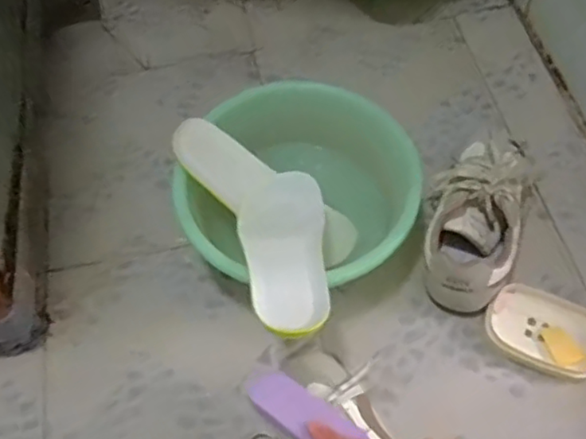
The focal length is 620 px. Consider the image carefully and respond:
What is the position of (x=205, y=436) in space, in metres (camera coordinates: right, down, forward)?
(-0.087, 0.217, 0.620)

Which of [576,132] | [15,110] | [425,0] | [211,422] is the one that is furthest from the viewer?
[425,0]

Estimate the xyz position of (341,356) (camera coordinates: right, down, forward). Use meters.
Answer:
(0.051, 0.146, 0.661)

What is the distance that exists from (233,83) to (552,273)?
18.64 inches

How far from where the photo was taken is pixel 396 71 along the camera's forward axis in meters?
0.855

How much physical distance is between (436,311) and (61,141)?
524 mm

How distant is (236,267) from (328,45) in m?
0.397

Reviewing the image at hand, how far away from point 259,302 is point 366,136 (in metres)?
0.261

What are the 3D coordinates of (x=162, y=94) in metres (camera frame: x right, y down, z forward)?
(-0.181, -0.173, 0.858)

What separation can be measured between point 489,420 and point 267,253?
277 millimetres

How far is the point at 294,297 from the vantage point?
547 mm

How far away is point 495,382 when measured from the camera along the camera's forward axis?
2.085 ft

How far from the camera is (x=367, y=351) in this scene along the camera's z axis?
663 millimetres

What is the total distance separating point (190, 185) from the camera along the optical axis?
0.650m

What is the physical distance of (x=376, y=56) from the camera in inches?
33.65

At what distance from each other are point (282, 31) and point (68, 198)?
1.209 ft

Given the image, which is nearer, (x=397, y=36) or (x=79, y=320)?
(x=79, y=320)

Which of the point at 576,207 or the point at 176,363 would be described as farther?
the point at 576,207

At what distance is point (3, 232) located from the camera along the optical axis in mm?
632

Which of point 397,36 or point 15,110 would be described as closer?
point 15,110

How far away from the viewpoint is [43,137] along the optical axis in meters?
0.817

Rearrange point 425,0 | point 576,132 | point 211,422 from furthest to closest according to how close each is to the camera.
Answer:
point 425,0 > point 576,132 > point 211,422

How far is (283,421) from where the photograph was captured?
1.566ft
